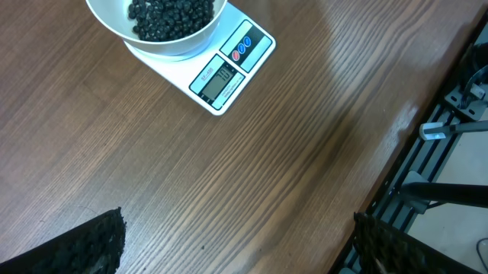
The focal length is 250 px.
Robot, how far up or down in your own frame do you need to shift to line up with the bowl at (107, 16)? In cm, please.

7.4 up

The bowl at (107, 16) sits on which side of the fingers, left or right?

left

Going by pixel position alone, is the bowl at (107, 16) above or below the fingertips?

above

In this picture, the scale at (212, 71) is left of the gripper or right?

left

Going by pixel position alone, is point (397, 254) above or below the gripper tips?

below

